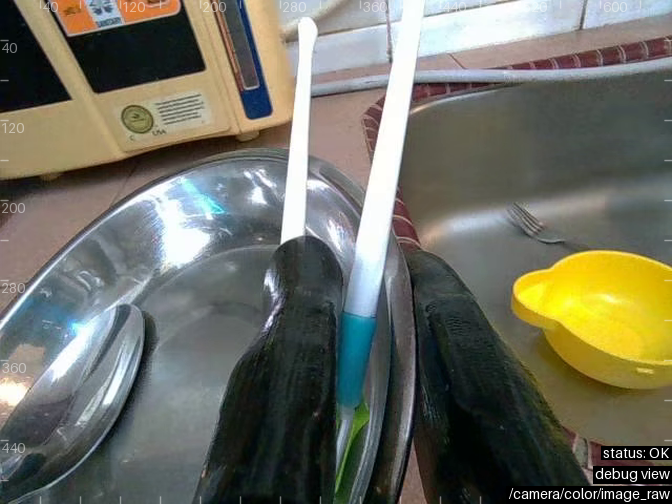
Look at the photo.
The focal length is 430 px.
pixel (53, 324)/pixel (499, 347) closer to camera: pixel (499, 347)
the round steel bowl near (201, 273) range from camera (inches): 7.0
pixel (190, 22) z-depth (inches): 9.2
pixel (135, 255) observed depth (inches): 7.1
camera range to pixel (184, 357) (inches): 6.3
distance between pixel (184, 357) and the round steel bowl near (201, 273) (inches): 1.4
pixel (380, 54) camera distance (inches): 16.0
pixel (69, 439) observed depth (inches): 5.6
